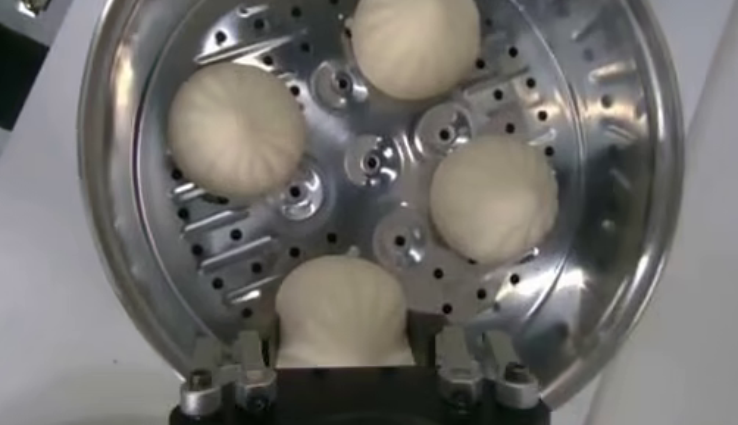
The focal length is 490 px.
Q: Estimate, in the real 3D scene, the distance from pixel x=513, y=322 to pixel x=24, y=302. [inches]
A: 15.6 inches
Q: Estimate, in the real 3D scene, the distance from pixel x=435, y=143 to pixel x=657, y=196. [inches]
A: 4.8 inches
Q: Estimate, in the real 3D scene, the distance from pixel x=603, y=296 to pixel x=243, y=312. [inches]
A: 7.9 inches
Q: Is it more than 20 inches from the camera to pixel x=128, y=208? Answer yes or no.
A: no
Q: Say the depth of pixel x=657, y=196. [inches]
A: 10.0 inches
Q: In this picture, how far from the camera is pixel x=24, y=302 (inches)?
A: 15.6 inches
Q: How much distance separates the camera from pixel x=513, y=322 (inches)?
A: 11.8 inches
Q: in the picture how much farther away pixel x=435, y=143 is than pixel x=603, y=296
[inches]
A: 1.7 inches
